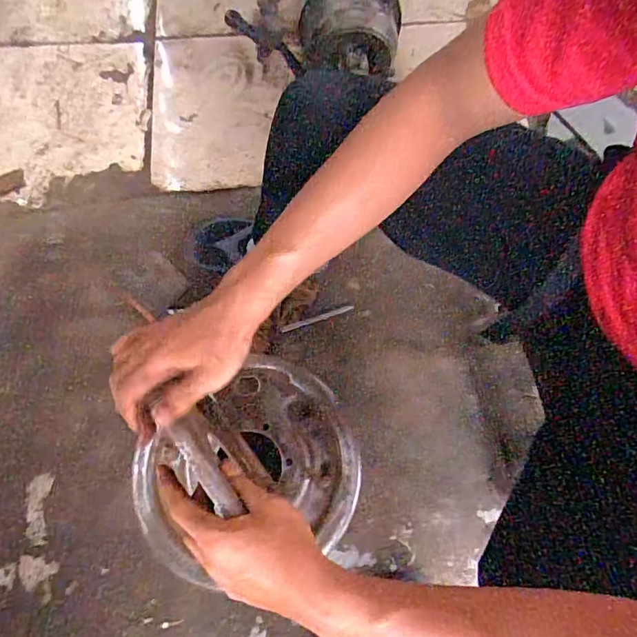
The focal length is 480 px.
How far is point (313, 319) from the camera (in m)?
0.881
